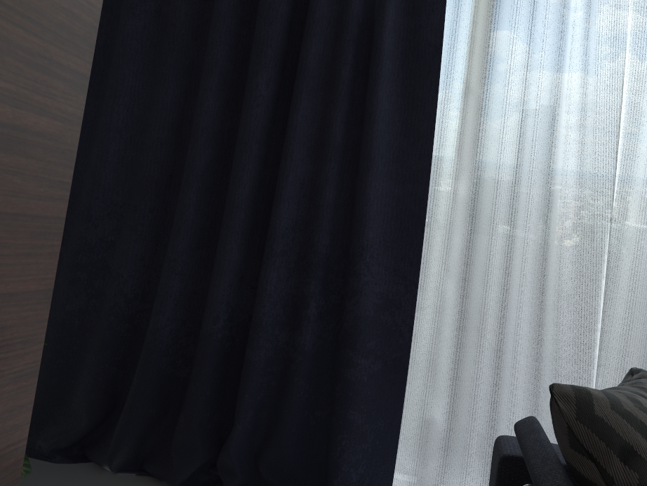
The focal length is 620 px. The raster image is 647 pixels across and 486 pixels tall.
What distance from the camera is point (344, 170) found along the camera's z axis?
223 centimetres

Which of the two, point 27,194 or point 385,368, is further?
point 385,368

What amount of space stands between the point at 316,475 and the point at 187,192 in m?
1.09

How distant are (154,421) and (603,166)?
5.95ft

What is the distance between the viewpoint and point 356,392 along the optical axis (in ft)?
7.06

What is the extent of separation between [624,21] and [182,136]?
5.35 ft

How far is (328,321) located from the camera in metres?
2.25

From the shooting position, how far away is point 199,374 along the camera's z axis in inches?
87.4

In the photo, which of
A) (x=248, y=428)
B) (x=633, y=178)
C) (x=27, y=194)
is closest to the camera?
(x=27, y=194)

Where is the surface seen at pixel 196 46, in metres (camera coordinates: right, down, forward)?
(-0.50, -0.76, 2.34)

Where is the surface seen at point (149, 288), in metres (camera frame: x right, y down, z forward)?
(-0.66, 0.17, 2.36)

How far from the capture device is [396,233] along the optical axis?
2163 mm

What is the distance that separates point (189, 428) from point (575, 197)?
5.06ft

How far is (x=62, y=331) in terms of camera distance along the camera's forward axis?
237 centimetres

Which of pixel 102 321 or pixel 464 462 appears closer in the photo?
pixel 464 462

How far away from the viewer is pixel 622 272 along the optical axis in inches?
81.8

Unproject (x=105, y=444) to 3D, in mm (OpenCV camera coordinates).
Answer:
(-796, 732, 2334)

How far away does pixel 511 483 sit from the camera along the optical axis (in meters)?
1.51

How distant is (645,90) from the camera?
6.73 ft

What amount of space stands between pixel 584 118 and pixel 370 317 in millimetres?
986

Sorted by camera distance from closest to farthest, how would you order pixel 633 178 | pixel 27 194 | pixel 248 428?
pixel 27 194 → pixel 633 178 → pixel 248 428

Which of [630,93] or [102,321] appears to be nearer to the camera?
[630,93]

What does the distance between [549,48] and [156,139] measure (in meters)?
1.46
